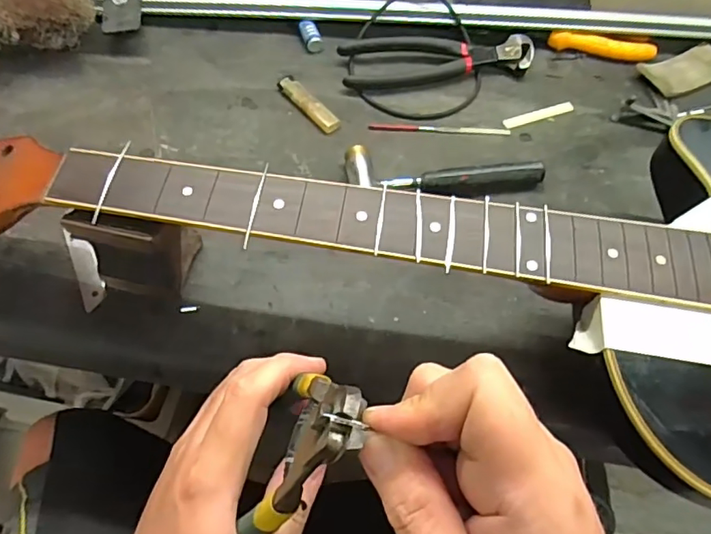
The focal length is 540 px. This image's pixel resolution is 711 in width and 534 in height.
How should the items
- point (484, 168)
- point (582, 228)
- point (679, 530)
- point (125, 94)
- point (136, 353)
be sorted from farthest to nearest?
point (679, 530) > point (125, 94) > point (484, 168) > point (136, 353) > point (582, 228)

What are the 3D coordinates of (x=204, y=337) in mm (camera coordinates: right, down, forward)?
(-117, 55, 416)

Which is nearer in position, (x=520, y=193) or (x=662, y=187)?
(x=662, y=187)

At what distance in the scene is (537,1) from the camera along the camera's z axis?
0.66 metres

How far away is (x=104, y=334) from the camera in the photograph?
16.30 inches

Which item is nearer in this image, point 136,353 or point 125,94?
point 136,353

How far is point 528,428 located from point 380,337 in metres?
0.25

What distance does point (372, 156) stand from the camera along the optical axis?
515 mm

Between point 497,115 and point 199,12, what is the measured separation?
345 millimetres

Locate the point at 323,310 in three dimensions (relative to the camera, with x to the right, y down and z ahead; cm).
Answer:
(-2.6, 3.5, 43.3)

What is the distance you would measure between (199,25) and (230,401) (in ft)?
1.54

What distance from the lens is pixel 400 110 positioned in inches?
21.73

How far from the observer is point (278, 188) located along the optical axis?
0.36 meters

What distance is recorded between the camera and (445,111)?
1.826 ft

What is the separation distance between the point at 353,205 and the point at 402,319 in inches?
4.76

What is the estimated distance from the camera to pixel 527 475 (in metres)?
0.17

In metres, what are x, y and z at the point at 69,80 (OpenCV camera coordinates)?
(-0.288, -0.188, 0.542)

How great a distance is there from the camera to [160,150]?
50.5 centimetres

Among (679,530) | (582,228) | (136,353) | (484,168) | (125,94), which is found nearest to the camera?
(582,228)

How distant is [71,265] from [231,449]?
25.8cm

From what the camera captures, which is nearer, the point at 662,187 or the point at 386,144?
the point at 662,187

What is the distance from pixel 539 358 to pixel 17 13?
0.55m

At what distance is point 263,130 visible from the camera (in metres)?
0.53
